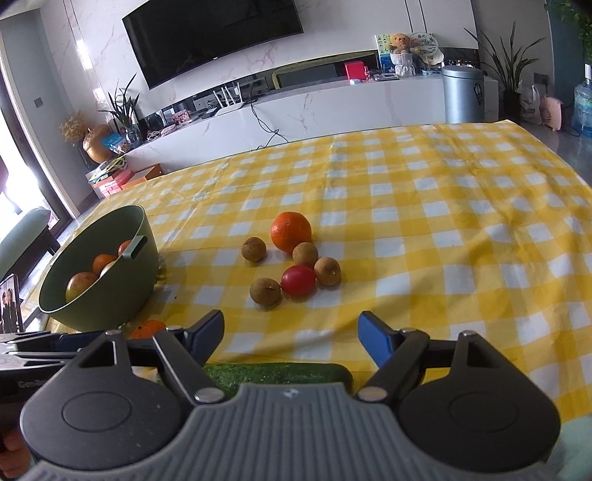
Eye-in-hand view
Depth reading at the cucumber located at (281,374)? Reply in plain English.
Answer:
The depth is 0.168 m.
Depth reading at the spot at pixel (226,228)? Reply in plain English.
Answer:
The depth is 0.381 m.
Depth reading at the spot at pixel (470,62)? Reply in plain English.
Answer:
The depth is 1.273 m.
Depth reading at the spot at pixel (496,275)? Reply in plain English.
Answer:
The depth is 0.203 m.
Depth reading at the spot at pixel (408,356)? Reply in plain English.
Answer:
The depth is 0.070 m.
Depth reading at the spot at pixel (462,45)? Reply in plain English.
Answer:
The depth is 1.218 m.
